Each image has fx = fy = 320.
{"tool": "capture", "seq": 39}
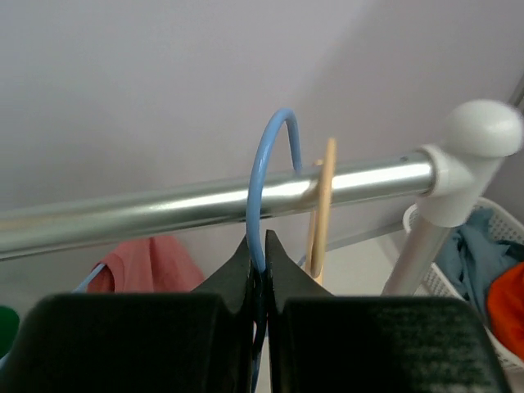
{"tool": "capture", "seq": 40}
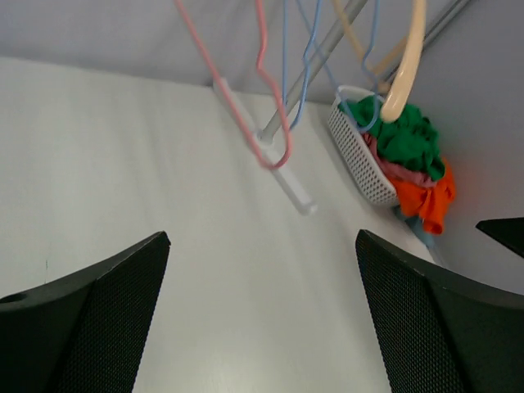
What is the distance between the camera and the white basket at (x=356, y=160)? The distance from the camera to the white basket at (x=356, y=160) is 0.78 meters.
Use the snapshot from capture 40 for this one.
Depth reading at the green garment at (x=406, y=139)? The distance from the camera to the green garment at (x=406, y=139) is 0.70 meters.
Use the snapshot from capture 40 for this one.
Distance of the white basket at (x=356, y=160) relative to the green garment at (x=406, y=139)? The vector from the green garment at (x=406, y=139) to the white basket at (x=356, y=160) has a length of 0.12 meters.
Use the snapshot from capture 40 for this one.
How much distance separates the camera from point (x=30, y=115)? The camera sees point (x=30, y=115) at a depth of 0.49 meters.
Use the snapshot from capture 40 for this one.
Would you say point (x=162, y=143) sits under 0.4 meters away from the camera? No.
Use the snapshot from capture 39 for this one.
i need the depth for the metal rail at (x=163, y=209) In camera coordinates, the metal rail at (x=163, y=209) has a depth of 0.12 meters.
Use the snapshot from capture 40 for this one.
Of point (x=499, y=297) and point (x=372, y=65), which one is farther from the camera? Between point (x=372, y=65) and point (x=499, y=297), the object deeper in the scene is point (x=372, y=65).
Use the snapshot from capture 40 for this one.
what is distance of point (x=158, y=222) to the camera Relative to the camera, point (x=158, y=222) sits at a depth of 0.50 meters.
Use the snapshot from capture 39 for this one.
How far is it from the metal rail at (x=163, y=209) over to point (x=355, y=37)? Going straight from the metal rail at (x=163, y=209) to point (x=355, y=37) covers 0.39 meters.
